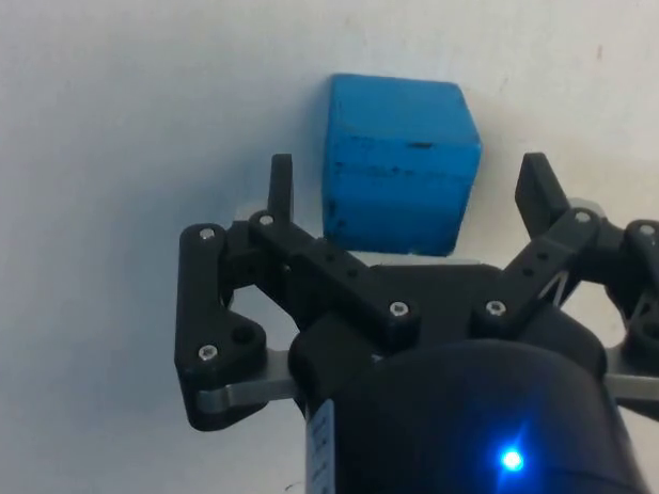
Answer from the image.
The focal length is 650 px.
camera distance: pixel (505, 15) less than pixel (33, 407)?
Yes.
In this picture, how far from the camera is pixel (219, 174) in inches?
11.1 in.
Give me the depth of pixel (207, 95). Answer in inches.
10.2 in.
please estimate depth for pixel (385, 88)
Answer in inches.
9.6 in.
